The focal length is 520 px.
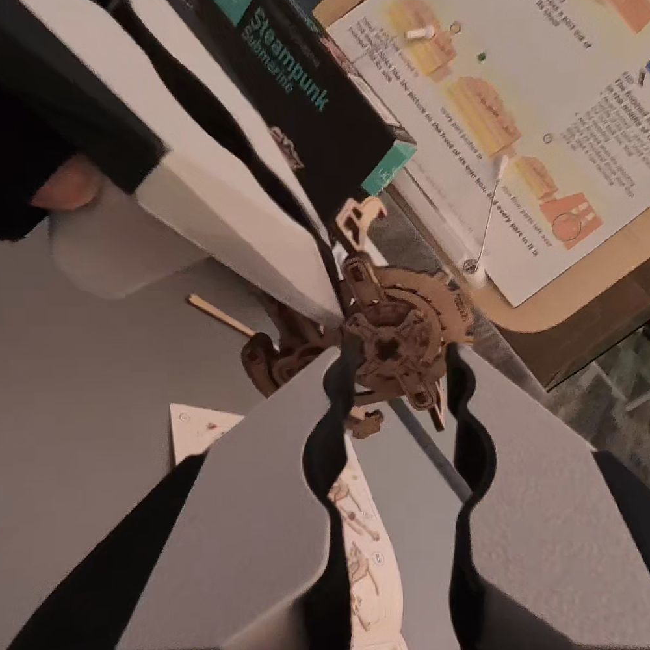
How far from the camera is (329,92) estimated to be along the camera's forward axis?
0.39 metres

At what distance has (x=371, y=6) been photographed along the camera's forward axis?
1.546 ft

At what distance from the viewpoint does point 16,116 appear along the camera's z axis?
126mm

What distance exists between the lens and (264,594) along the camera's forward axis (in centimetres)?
6.7

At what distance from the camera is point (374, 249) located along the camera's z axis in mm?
566

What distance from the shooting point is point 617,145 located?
0.39 meters

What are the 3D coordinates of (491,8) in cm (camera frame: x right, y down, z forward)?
(13.7, -24.8, 43.7)

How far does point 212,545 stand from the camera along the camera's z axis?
7.7 cm

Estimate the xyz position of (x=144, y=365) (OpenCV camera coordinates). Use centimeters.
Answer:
(-10.6, 2.8, 34.3)

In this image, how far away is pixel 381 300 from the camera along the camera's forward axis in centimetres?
15.5

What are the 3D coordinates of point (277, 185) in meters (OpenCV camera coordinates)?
(-0.011, -0.037, 0.157)

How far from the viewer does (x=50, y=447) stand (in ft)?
0.91
